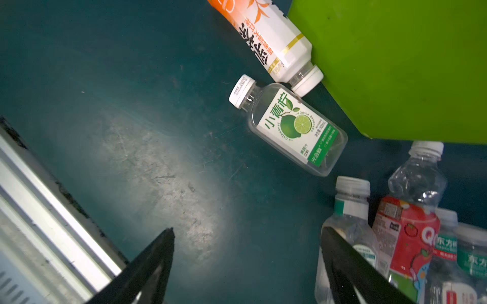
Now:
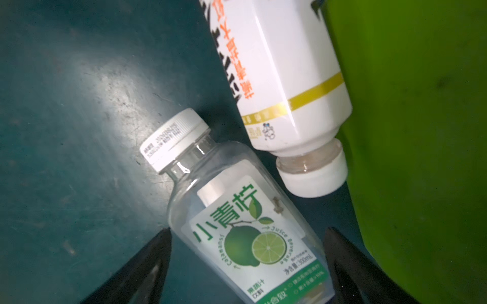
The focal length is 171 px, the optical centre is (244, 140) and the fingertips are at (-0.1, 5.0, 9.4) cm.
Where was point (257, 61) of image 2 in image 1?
[271, 38]
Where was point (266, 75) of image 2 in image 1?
[276, 41]
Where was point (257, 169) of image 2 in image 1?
[283, 86]
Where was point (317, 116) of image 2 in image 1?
[299, 48]
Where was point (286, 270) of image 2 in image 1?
[315, 134]
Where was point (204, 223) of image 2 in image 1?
[269, 117]
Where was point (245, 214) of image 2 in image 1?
[285, 108]
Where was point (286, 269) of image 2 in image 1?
[315, 134]
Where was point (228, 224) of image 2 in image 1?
[279, 116]
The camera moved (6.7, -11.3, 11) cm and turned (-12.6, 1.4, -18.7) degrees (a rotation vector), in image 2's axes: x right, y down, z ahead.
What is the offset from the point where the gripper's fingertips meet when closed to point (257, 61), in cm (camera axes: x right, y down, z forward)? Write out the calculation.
In image 1: (271, 38)
Lens distortion: small, but non-square pixels can throw off triangulation
Depth: about 7.4 cm
Right of the camera: about 0.5 cm
Down from the camera: about -3.2 cm
From the fingertips = (right, down, depth) - fingertips = (0.5, -3.2, 7.4) - (-0.1, 5.0, 9.4) = (0.6, -8.2, -2.0) cm
Between the fingers? no
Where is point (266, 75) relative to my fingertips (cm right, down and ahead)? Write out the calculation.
In image 1: (276, 41)
Lens distortion: small, but non-square pixels can throw off triangulation
Depth: about 7.5 cm
Right of the camera = (x - centre x) * depth / focal length = (266 - 244) * 7.5 / 171 = 1.0 cm
Down from the camera = (y - centre y) * depth / focal length = (75 - 140) * 7.5 / 171 = -2.9 cm
From the fingertips = (right, down, depth) - fingertips = (1.0, -2.9, 7.5) - (-0.1, 5.0, 9.4) = (1.1, -7.9, -1.9) cm
Between the fingers? no
